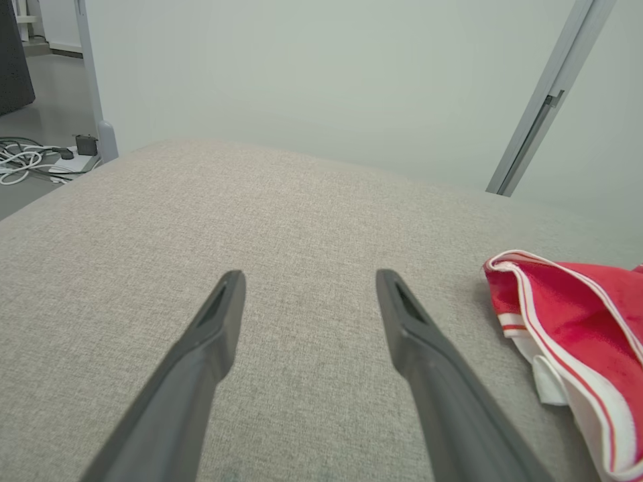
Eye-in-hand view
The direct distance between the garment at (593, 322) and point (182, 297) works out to 28.6 cm.
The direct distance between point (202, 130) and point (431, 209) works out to 65.5 cm.
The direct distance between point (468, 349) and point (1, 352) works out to 29.0 cm.
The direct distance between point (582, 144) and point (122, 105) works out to 109.9 cm.
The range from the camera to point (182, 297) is 22.4 cm.
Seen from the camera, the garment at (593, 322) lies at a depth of 22.3 cm.
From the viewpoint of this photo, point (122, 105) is 83.2 cm away.
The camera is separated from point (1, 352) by 17.9 cm.
